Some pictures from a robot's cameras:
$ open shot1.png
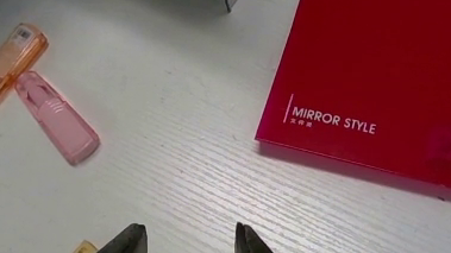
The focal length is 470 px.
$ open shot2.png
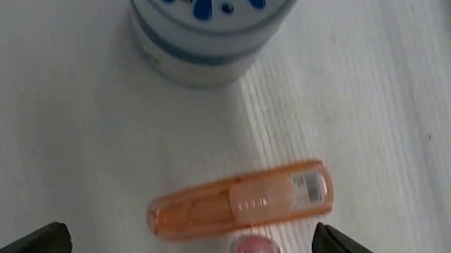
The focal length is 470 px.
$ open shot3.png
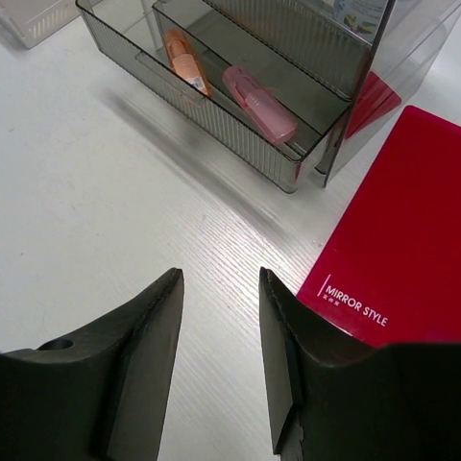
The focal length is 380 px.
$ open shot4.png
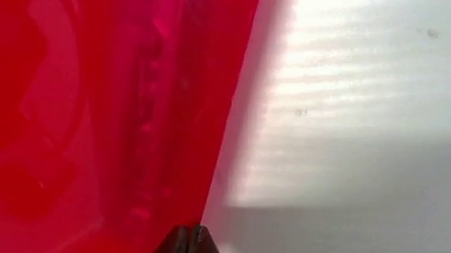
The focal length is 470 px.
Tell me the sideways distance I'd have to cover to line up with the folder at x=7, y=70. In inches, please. 2.6 to the left
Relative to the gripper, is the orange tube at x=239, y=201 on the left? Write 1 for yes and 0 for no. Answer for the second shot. 0
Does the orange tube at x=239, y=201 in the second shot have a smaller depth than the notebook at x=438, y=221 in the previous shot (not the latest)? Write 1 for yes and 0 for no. 1
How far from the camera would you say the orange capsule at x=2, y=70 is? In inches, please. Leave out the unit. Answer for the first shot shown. 13.7
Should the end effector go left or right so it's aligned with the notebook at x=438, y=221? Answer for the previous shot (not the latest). right
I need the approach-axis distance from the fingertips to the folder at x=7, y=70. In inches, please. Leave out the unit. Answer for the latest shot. 2.2
